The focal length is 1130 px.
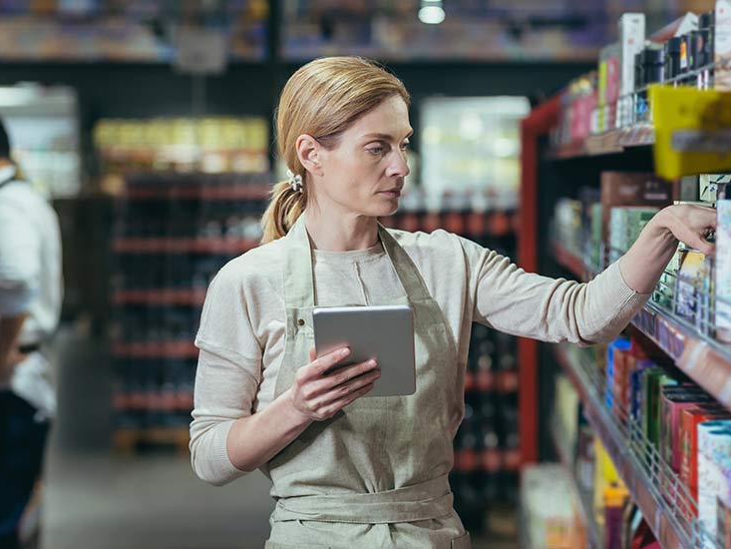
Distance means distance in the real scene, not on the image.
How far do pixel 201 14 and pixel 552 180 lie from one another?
7.92m

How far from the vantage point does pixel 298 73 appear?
2243mm

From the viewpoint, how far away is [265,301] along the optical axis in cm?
222

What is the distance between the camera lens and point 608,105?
3.03 m

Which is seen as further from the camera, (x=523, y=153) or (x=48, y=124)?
(x=48, y=124)

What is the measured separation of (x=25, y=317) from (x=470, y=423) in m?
2.85

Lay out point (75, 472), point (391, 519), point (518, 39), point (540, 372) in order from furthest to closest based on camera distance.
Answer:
point (518, 39) → point (75, 472) → point (540, 372) → point (391, 519)

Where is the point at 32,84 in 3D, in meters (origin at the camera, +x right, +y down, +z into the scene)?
(-3.95, -2.25, 13.37)

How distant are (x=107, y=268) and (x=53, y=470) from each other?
6797mm

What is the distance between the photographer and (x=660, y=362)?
9.35 ft

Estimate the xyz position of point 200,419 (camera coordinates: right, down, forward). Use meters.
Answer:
(-0.32, 0.29, 2.23)

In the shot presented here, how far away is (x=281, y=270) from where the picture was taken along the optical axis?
2240 millimetres

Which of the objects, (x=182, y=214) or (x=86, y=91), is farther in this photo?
(x=86, y=91)

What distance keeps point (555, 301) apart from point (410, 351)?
382mm

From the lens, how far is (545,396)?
5.51 m

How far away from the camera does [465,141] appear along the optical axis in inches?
506

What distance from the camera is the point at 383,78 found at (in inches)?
85.8

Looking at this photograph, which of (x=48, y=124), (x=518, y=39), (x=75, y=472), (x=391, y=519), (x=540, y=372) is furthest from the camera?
(x=48, y=124)

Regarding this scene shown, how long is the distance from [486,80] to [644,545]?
34.6 ft

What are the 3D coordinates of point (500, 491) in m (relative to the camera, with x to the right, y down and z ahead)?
(0.76, 1.23, 6.42)

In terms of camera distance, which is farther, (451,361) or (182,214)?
(182,214)

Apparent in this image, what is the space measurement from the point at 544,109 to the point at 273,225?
257cm

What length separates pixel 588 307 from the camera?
213 cm
